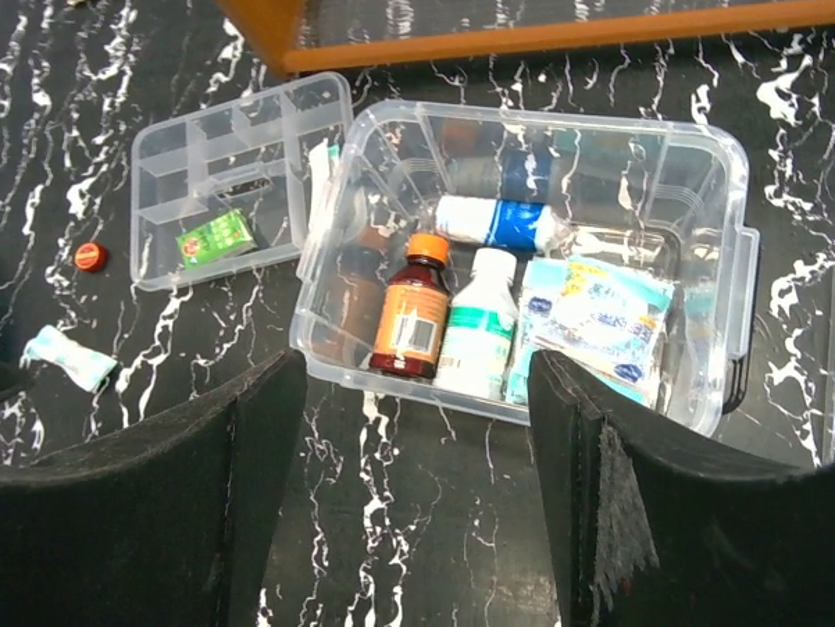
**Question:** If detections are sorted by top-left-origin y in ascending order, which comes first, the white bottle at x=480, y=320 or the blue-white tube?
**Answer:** the blue-white tube

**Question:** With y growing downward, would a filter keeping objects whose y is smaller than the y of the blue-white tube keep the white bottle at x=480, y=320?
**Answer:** no

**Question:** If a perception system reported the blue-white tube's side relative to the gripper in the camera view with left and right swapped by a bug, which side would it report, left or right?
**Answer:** left

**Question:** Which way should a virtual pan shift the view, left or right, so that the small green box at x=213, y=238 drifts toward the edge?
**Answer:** right

